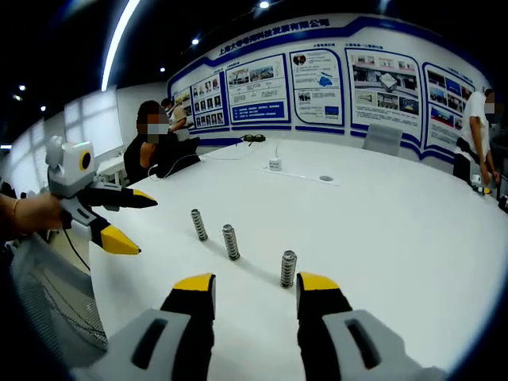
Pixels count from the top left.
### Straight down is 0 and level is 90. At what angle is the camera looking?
64°

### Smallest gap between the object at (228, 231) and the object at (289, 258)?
75 millimeters

